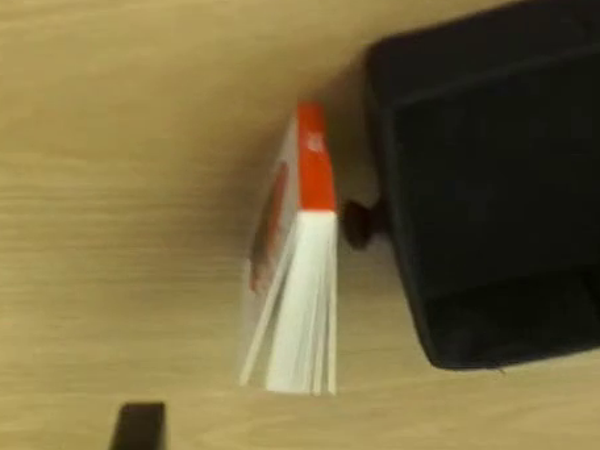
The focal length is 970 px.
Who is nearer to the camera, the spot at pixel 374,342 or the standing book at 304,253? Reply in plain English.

The nearer to the camera, of the spot at pixel 374,342 and the standing book at 304,253, is the standing book at 304,253.

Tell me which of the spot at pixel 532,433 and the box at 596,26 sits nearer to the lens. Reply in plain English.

Comparing the spot at pixel 532,433 with the box at 596,26, the nearer to the camera is the box at 596,26.

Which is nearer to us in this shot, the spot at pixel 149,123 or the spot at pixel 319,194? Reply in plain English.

Measured from the camera, the closer of the spot at pixel 149,123 and the spot at pixel 319,194 is the spot at pixel 319,194.

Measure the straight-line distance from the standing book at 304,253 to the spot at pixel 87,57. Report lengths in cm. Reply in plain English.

The standing book at 304,253 and the spot at pixel 87,57 are 14.1 cm apart.

